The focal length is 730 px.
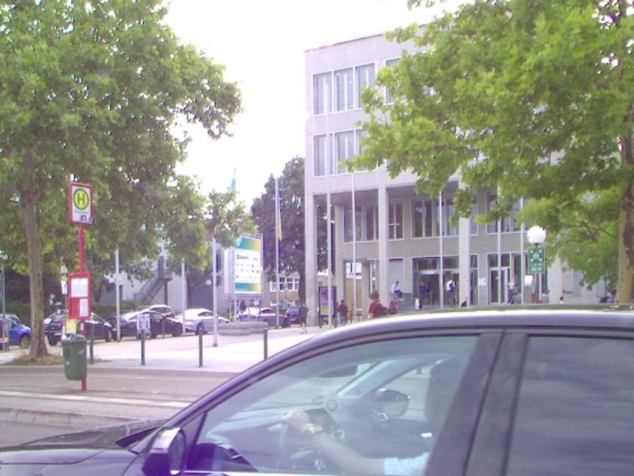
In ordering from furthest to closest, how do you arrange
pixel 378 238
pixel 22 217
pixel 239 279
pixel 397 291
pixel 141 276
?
pixel 141 276, pixel 378 238, pixel 397 291, pixel 239 279, pixel 22 217

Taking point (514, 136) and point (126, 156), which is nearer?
point (514, 136)

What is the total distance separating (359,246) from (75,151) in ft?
147

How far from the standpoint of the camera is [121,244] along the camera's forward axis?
16.7 metres

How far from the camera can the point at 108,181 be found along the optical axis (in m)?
16.9

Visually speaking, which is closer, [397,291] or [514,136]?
[514,136]

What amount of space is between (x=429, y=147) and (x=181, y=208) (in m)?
8.56

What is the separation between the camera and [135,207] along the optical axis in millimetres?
16979

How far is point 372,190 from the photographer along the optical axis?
5179cm

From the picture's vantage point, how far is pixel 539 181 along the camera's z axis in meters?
15.1

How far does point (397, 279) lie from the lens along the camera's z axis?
5654cm

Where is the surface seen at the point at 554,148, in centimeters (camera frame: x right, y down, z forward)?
(417, -149, 1394)

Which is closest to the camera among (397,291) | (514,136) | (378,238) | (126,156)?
(514,136)

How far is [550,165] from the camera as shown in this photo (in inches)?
591

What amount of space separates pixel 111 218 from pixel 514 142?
9192 millimetres

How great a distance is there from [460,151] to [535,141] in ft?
5.72

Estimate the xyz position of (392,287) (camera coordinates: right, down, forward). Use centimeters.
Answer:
(556, 366, 5676)

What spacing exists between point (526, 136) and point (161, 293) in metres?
65.8

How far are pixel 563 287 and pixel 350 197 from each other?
52.5 feet

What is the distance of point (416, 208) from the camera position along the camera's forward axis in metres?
63.5

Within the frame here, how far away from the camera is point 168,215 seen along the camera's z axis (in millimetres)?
18508

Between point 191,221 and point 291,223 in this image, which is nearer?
point 191,221

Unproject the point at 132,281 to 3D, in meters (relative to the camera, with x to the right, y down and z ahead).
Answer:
(-15.64, 3.46, 60.80)
